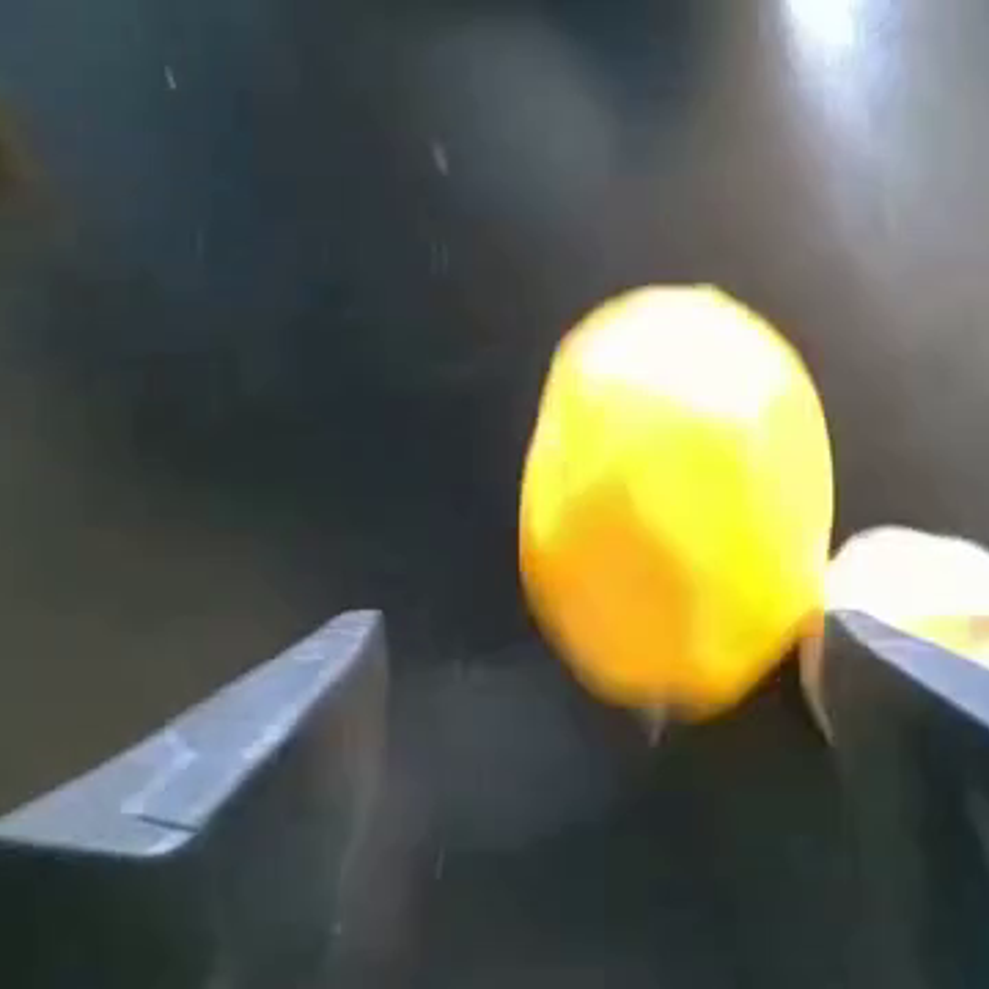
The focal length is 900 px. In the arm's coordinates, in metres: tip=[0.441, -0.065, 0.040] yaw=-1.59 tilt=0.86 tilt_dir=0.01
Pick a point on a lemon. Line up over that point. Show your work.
Lemon: at (677, 495)
Spot straight below the gripper: (613, 683)
Offset right in the picture ≈ 0.008 m
Offset up in the picture ≈ 0.018 m
Picture right, in the arm's axes = (cos(yaw), sin(yaw)) = (cos(-1.59), sin(-1.59)) = (-0.019, -1.000)
Picture up, in the arm's axes = (-sin(yaw), cos(yaw)) = (1.000, -0.019)
Move = offset right · picture right + offset up · picture up = 0.008 · (-0.019, -1.000) + 0.018 · (1.000, -0.019) = (0.018, -0.008) m
Goal = tip + move = (0.441, -0.065) + (0.018, -0.008) = (0.459, -0.073) m
Distance to move = √(0.018² + (-0.008)²) = 0.01970 m
Lined up before the move (within 0.02 m)? 0.01970 < 0.02, so yes
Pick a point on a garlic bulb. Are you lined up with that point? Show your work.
Garlic bulb: at (929, 597)
Spot straight below the gripper: (613, 683)
Offset right in the picture ≈ 0.049 m
Offset up in the picture ≈ 0.016 m
Picture right, in the arm's axes = (cos(yaw), sin(yaw)) = (cos(-1.59), sin(-1.59)) = (-0.019, -1.000)
Picture up, in the arm's axes = (-sin(yaw), cos(yaw)) = (1.000, -0.019)
Move = offset right · picture right + offset up · picture up = 0.049 · (-0.019, -1.000) + 0.016 · (1.000, -0.019) = (0.015, -0.049) m
Goal = tip + move = (0.441, -0.065) + (0.015, -0.049) = (0.456, -0.114) m
Distance to move = √(0.015² + (-0.049)²) = 0.051 m
Lined up (within 0.02 m)? 0.051 ≥ 0.02, so no
